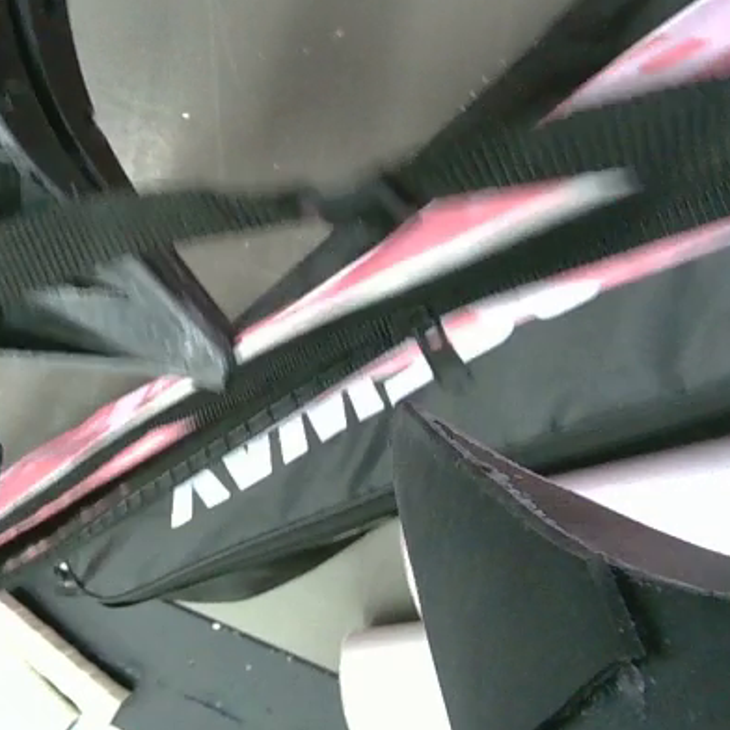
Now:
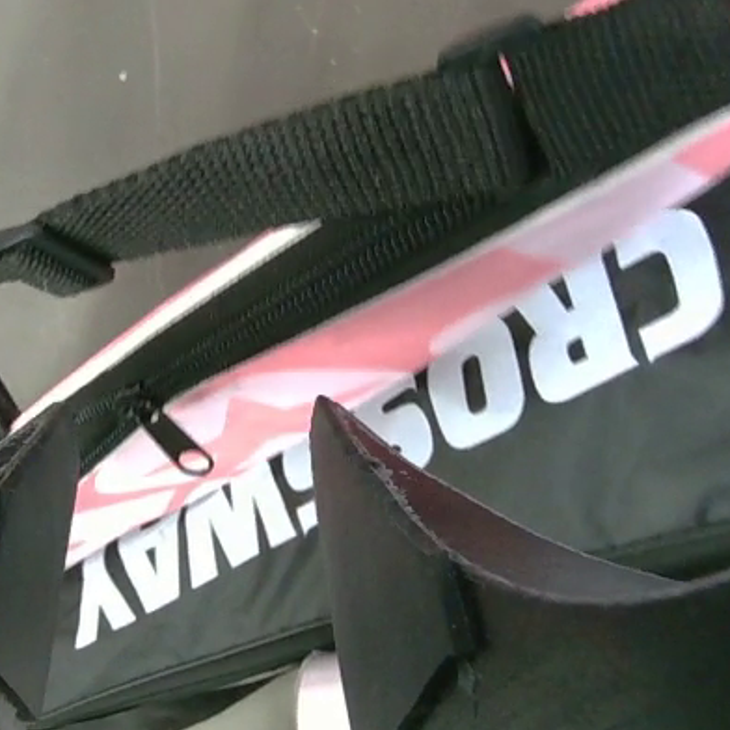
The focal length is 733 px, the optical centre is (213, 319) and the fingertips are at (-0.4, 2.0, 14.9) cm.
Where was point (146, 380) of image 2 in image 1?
[429, 300]
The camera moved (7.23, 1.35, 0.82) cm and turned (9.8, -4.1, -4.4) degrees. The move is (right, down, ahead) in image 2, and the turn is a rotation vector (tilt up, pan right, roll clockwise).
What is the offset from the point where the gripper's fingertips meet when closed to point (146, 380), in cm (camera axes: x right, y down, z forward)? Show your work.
Match in image 1: (429, 300)
Lens distortion: small
With the camera's turn undone = (429, 300) rotated by (-9.8, 4.1, 4.4) degrees = (486, 447)
Shift in x = 486 - 146 = 340 px
Pixels from centre = 486 - 213 = 273 px
Depth = (focal length * move right - pixels from centre * move ahead) / shift = (733 * 7.23 - 273 * 0.82) / 340 = (5299.59 - 223.86) / 340 = 5075.73 / 340 = 14.9 cm
Right of the camera = (x - centre x) * depth / focal length = (146 - 213) * 14.9 / 733 = -1.4 cm
Down from the camera = (y - centre y) * depth / focal length = (380 - 319) * 14.9 / 733 = 1.2 cm
Offset = (right, down, depth) - fingertips = (-1.4, 1.2, 14.9) - (-0.4, 2.0, 14.9) = (-1.0, -0.8, 0.0) cm
Is that point where the fingertips would close? maybe
